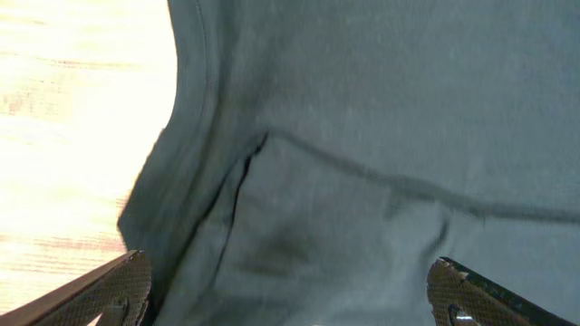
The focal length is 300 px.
> Does the dark fabric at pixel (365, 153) appear on the left or right relative to the tool tip?
right
> With 0.061 metres more along my pointing direction, would I still be short of the dark fabric?
Yes
